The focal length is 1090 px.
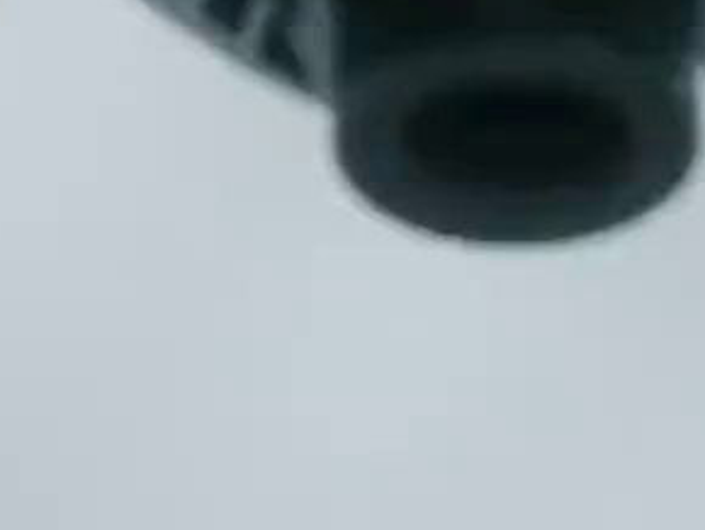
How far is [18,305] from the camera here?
24.4 cm

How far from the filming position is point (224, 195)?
0.798 ft

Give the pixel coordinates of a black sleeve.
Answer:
(519, 125)

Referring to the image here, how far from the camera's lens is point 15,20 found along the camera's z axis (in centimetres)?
23.5

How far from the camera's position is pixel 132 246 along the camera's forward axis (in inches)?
9.59
